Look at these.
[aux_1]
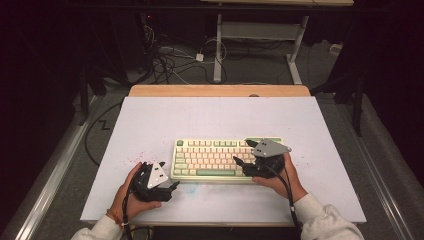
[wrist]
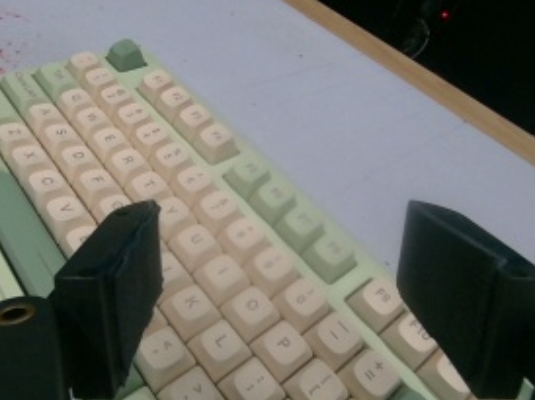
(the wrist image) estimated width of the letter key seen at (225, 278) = 1.7 cm.
